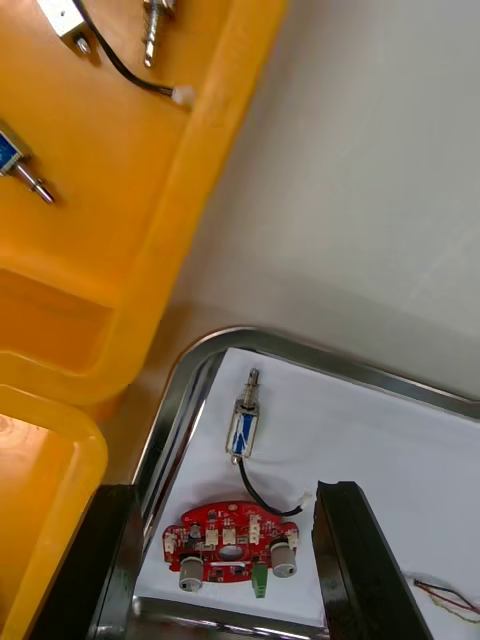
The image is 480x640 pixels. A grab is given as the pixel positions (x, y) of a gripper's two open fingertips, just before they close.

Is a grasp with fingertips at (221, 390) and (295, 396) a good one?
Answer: No

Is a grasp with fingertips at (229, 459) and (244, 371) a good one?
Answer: Yes

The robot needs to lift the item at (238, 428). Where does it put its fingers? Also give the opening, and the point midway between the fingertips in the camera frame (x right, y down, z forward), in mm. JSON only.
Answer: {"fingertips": [[212, 410], [273, 417]], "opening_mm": 38, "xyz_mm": [8, 63, 239]}

